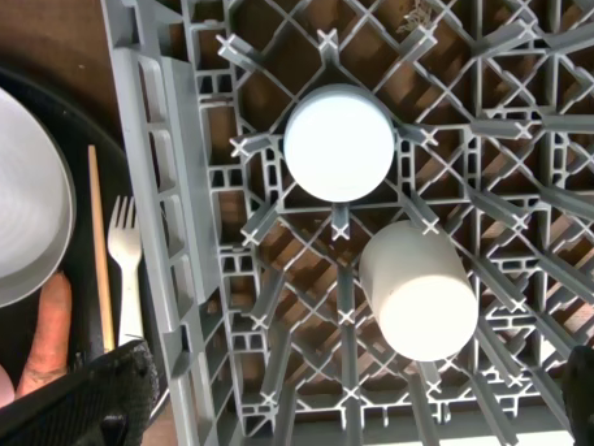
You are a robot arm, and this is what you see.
[request] Would a 0.3 m advance of the TCP along its approach vector fall short of the chopstick?
[reply] No.
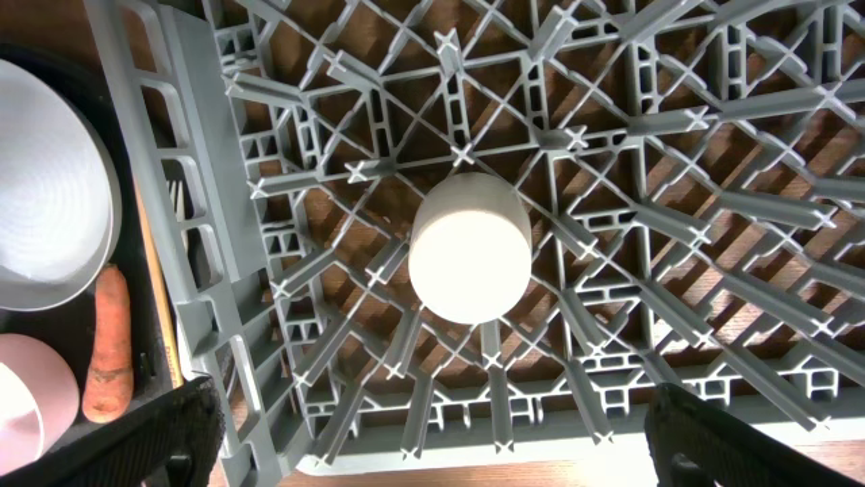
[request] Would a 0.4 m advance of the TCP along its approach vector fall short of the carrot?
[reply] No.
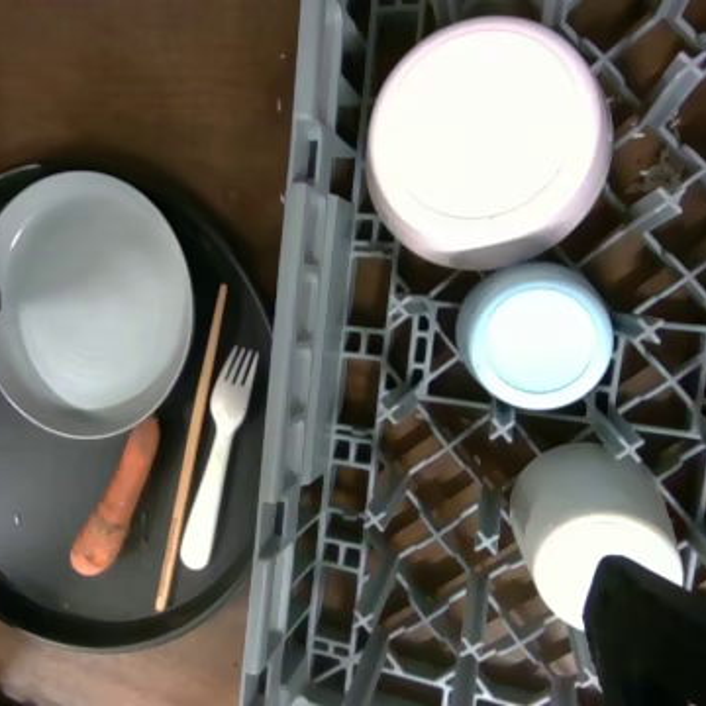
[request] Would a 0.18 m advance of the TCP along its approach vector fall short of the fork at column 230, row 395?
[reply] Yes.
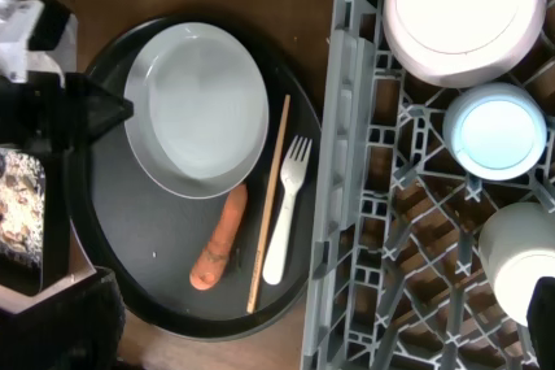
[request] Would a 0.5 m advance of the TCP along its approach vector fall short of the fork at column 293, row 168?
[reply] No.
